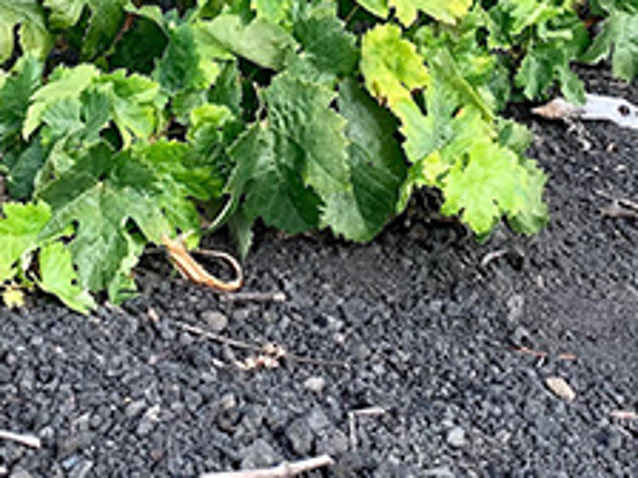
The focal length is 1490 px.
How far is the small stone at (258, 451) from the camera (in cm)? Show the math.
Edge pixels: (238, 456), (282, 456)
Physical size ≈ 6.7 cm
Size in pixels = 282 - 238 = 44 px
Depth = focal length * physical size / size in pixels = 1490 * 6.7 / 44 = 226.9 cm
